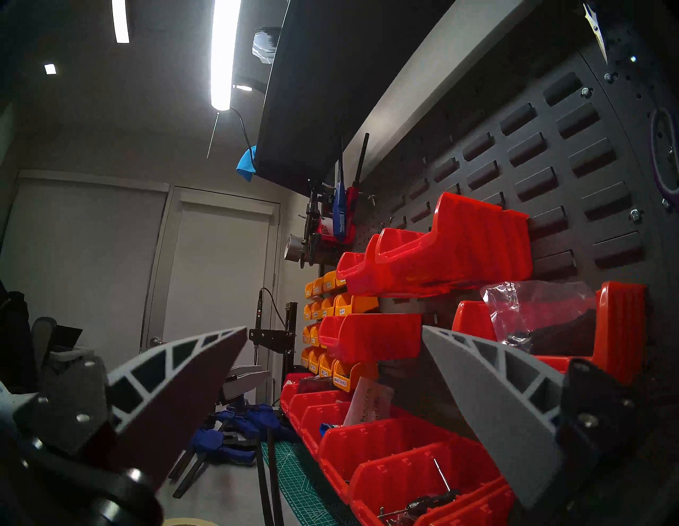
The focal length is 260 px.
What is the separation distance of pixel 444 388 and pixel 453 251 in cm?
27.2

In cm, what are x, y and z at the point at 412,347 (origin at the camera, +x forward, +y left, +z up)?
(42.6, -13.1, -14.7)

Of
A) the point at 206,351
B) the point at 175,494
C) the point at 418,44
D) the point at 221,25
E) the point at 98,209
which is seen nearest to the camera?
the point at 206,351

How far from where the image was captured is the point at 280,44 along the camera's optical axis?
0.514 meters

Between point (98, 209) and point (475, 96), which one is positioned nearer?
point (475, 96)

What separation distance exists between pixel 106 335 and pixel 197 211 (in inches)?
53.77

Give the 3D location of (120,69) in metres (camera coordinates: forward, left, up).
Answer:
(1.596, 1.741, 1.551)

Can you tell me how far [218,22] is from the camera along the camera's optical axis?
1.902ft

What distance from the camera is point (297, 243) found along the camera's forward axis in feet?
2.961

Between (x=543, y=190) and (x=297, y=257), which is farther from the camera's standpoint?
(x=297, y=257)

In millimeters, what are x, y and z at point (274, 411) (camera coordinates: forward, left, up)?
(718, 179, -443)

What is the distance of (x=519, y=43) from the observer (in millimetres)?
287

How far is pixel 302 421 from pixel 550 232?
1.502 feet

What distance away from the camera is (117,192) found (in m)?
2.163

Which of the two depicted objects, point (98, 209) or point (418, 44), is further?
point (98, 209)

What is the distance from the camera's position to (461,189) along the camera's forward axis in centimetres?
39.6

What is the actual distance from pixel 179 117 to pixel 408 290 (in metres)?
2.837

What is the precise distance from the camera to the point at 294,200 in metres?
2.399

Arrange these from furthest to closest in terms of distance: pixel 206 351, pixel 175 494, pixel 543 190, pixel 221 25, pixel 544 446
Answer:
pixel 221 25, pixel 175 494, pixel 543 190, pixel 206 351, pixel 544 446

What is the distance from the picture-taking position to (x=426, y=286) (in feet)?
0.947

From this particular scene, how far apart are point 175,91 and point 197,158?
0.701 metres

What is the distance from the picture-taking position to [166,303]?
211.4cm

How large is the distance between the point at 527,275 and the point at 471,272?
3.66 inches
